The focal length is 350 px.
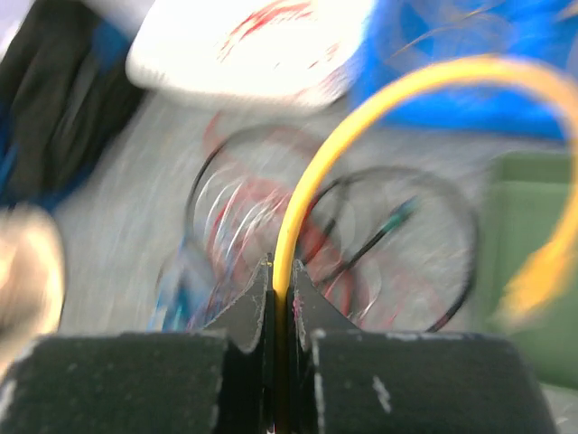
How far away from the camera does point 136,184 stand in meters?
0.55

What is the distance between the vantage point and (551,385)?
11.41 inches

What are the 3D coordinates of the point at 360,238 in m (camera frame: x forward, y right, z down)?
(0.400, 0.083, 0.023)

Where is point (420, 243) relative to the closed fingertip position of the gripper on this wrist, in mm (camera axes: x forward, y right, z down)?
(228, 144, 7)

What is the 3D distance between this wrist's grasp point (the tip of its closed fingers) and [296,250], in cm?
25.7

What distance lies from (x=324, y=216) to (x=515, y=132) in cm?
22.0

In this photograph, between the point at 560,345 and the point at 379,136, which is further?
the point at 379,136

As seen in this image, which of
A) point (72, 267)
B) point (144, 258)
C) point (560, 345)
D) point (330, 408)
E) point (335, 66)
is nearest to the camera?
point (330, 408)

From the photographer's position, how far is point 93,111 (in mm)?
542

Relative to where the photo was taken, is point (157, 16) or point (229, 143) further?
point (157, 16)

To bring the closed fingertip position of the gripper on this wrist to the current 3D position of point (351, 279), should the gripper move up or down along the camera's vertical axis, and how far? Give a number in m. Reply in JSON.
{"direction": "down", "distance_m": 0.046}

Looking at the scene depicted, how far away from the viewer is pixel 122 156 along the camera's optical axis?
23.14 inches

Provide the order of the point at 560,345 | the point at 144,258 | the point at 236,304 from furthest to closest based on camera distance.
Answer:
the point at 144,258
the point at 560,345
the point at 236,304

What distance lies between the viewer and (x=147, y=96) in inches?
24.44

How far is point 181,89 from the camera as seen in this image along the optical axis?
0.58m

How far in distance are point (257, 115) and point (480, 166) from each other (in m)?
0.30

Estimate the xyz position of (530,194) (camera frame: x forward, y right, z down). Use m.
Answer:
(0.354, 0.246, -0.023)

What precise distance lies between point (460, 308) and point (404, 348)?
0.35 m

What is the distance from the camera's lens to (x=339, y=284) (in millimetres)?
382

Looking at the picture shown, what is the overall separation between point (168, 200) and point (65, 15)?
322 millimetres

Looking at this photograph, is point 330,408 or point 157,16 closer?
point 330,408

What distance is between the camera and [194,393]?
30 mm

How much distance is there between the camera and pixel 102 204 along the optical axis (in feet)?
1.85

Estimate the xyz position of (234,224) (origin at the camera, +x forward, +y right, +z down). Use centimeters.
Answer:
(46.0, -6.9, 0.9)

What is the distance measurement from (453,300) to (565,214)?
0.444 ft

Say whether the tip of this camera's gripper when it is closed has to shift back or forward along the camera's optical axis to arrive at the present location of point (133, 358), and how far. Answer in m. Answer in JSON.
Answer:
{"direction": "back", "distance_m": 0.117}

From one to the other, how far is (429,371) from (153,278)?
492mm
